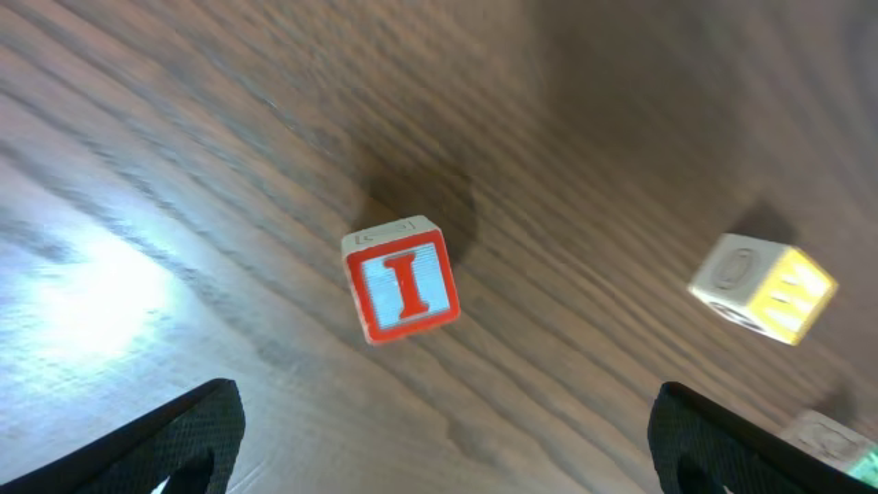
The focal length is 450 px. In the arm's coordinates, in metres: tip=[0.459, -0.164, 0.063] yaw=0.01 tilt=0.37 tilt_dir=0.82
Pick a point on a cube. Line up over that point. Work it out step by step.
Cube: at (398, 265)
Where the gripper would land: (402, 332)
Offset right in the image ≈ -0.001 m
Offset up in the image ≈ 0.020 m
Image right, in the arm's axes = (cos(yaw), sin(yaw)) = (cos(0.01), sin(0.01)) = (1.000, 0.010)
Image up, in the arm's axes = (-sin(yaw), cos(yaw)) = (-0.010, 1.000)
Move = offset right * image right + offset up * image up = -0.001 * (1.000, 0.010) + 0.020 * (-0.010, 1.000) = (-0.001, 0.020) m
New position = tip + move = (0.459, -0.164) + (-0.001, 0.020) = (0.458, -0.144) m
Length of the move = sqrt((-0.001)^2 + 0.020^2) = 0.02002 m
Lined up before moving (within 0.02 m)? 0.02002 >= 0.02, so no
